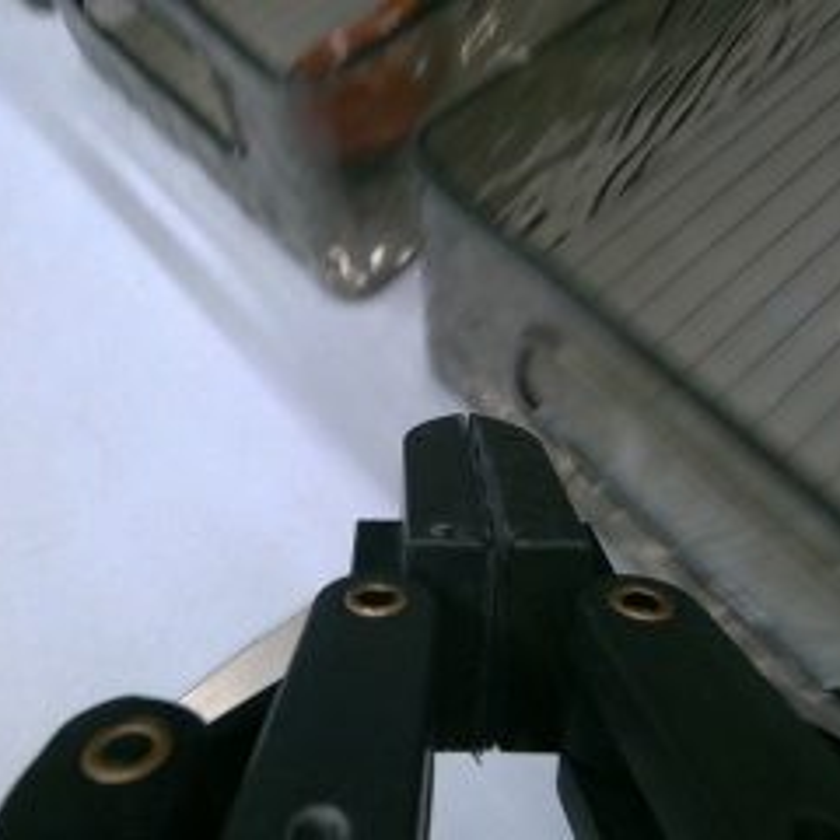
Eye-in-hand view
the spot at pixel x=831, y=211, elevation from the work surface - 0.00 meters
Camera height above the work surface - 0.18 meters
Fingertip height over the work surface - 0.07 meters
